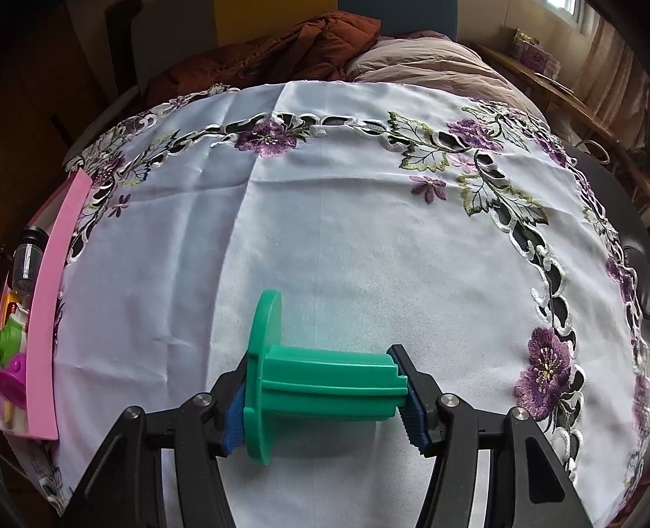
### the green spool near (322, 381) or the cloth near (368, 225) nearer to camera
It's the green spool.

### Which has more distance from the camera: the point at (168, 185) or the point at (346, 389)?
The farther one is the point at (168, 185).

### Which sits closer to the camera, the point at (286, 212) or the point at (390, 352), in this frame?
Going with the point at (390, 352).

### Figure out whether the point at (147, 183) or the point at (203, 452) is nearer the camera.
I'd say the point at (203, 452).

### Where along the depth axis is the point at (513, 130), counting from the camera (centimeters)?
It's 23 centimetres away.

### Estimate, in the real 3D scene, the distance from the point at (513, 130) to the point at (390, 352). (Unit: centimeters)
Somewhere around 33 centimetres.

